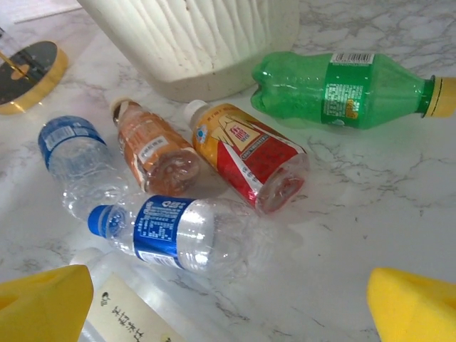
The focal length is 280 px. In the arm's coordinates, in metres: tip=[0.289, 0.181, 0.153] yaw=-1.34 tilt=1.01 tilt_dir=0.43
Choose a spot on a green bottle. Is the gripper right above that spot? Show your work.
Green bottle: at (357, 90)
Where the gripper would land: (287, 315)
Gap right in the picture ≈ 0.077 m
Gap up in the picture ≈ 0.146 m
Picture right, in the arm's axes = (cos(yaw), sin(yaw)) = (cos(-1.34), sin(-1.34)) = (0.229, -0.973)
Picture up, in the arm's axes = (-sin(yaw), cos(yaw)) = (0.973, 0.229)
Move = gap right × picture right + gap up × picture up = 0.077 × (0.229, -0.973) + 0.146 × (0.973, 0.229) = (0.160, -0.041) m
Target = tip + move = (0.289, 0.181) + (0.160, -0.041) = (0.449, 0.140) m
Length of the move = √(0.160² + (-0.041)²) = 0.165 m
Lined up (within 0.02 m)? 0.165 ≥ 0.02, so no
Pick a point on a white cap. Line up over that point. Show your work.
White cap: at (190, 110)
Where the gripper would land: (287, 315)
Gap right in the picture ≈ -0.068 m
Gap up in the picture ≈ 0.176 m
Picture right, in the arm's axes = (cos(yaw), sin(yaw)) = (cos(-1.34), sin(-1.34)) = (0.229, -0.973)
Picture up, in the arm's axes = (-sin(yaw), cos(yaw)) = (0.973, 0.229)
Move = gap right × picture right + gap up × picture up = -0.068 × (0.229, -0.973) + 0.176 × (0.973, 0.229) = (0.156, 0.106) m
Target = tip + move = (0.289, 0.181) + (0.156, 0.106) = (0.445, 0.287) m
Length of the move = √(0.156² + 0.106²) = 0.189 m
Already lined up (within 0.02 m)? 0.189 ≥ 0.02, so no
